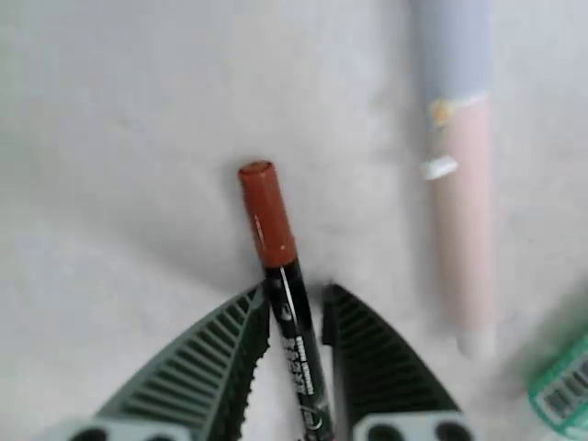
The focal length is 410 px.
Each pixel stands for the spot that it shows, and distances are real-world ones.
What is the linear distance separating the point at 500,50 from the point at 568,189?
1.95 inches

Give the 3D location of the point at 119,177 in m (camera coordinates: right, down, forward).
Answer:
(-0.049, -0.013, 0.116)

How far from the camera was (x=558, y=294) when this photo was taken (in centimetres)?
14.1

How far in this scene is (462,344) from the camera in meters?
0.15

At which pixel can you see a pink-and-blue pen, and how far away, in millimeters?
(459, 184), 117 millimeters

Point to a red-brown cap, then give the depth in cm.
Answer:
(267, 214), 11.9 cm

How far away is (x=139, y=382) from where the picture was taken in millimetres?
89

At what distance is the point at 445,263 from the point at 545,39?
6.8 cm

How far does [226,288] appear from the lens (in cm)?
14.0

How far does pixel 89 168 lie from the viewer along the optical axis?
0.378 feet

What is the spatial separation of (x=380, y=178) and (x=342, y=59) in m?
0.04

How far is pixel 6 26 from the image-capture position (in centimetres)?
9.7

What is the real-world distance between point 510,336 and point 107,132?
0.15 metres

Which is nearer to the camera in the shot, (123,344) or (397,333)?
(397,333)

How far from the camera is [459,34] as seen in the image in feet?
0.32

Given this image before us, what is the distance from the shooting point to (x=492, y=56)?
10.3 centimetres

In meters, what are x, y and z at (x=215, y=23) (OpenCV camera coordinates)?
(-0.018, -0.047, 0.097)

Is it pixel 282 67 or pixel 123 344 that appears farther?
pixel 123 344
